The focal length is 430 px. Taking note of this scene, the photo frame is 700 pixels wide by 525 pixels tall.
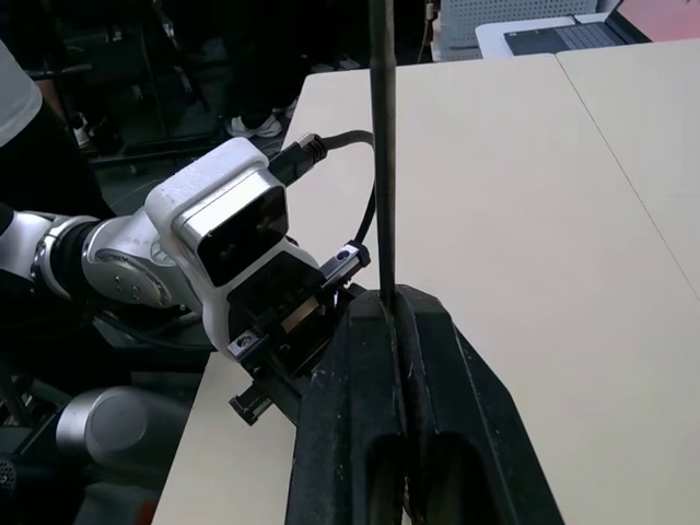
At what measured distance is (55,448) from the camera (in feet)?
1.37

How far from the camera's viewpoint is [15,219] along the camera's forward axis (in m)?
0.31

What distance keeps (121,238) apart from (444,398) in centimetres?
24.5

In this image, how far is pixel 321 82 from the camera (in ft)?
2.22

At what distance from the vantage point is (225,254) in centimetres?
16.2

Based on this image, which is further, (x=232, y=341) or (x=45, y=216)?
(x=45, y=216)

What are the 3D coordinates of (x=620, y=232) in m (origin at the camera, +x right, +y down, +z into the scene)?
(0.253, -0.028, 0.390)

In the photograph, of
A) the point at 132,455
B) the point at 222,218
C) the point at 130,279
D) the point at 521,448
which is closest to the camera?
the point at 521,448

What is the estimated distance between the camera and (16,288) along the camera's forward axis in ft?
0.97

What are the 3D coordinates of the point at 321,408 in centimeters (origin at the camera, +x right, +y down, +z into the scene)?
(-0.4, 2.1, 6.3)

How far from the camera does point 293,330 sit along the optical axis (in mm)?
187

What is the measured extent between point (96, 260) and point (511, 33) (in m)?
1.07

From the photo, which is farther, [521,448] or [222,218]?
[222,218]

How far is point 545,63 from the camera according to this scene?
0.63m

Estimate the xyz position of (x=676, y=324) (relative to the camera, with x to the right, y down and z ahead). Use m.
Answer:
(0.250, 0.046, 0.321)

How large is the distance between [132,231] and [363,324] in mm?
224

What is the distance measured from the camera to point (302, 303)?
0.609ft

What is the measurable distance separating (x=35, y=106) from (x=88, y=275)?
789 millimetres

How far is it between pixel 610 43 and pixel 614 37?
1.02 inches

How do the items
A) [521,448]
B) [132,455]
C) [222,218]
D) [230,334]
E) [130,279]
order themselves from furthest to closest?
1. [132,455]
2. [130,279]
3. [230,334]
4. [222,218]
5. [521,448]

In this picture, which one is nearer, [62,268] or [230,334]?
[230,334]

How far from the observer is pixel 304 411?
0.207ft

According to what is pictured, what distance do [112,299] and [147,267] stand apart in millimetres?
63
